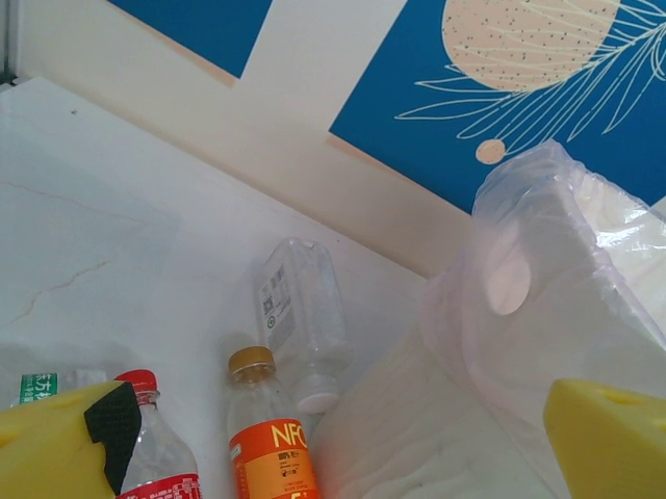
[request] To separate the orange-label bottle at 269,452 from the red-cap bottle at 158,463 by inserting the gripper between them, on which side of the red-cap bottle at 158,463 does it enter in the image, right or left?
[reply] right
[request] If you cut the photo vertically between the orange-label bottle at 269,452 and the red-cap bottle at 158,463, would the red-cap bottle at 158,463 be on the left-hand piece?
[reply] yes
